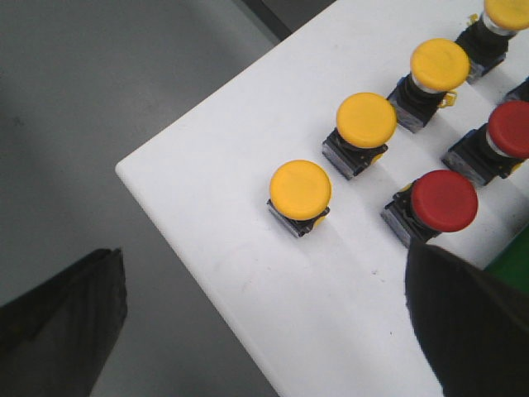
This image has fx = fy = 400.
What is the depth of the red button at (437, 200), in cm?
22.8
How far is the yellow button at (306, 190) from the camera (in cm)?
23.9
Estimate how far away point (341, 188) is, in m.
0.323
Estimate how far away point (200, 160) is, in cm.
33.3
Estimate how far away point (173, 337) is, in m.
1.013
